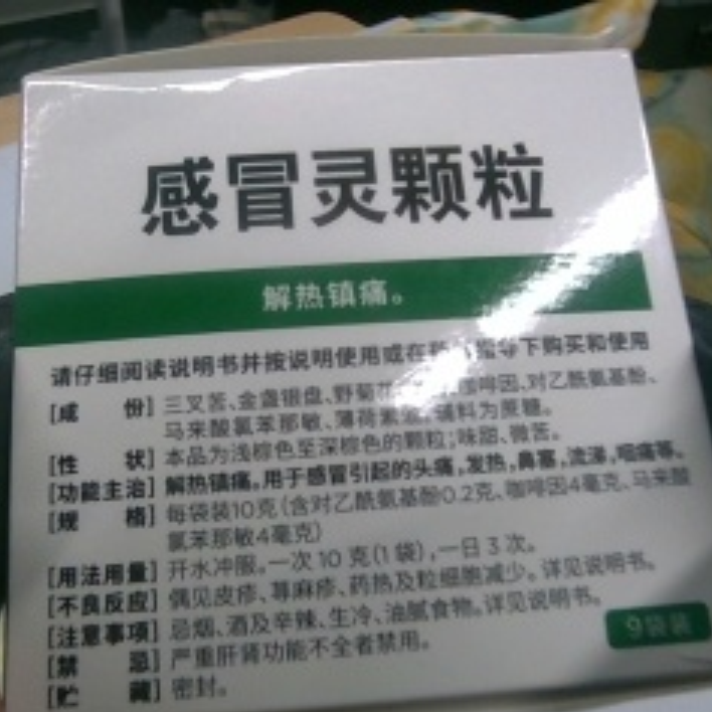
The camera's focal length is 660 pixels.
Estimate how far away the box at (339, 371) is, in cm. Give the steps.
True size ≈ 8.0 cm
Endpoints: (14, 397), (688, 345)
Apparent size = √((688 − 14)² + (397 − 345)²) = 676 px
Distance = focal length × true size / apparent size = 660 × 8.0 / 676 = 7.8 cm
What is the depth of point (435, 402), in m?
0.08
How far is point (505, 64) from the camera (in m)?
0.09
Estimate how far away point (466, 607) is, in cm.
7.0
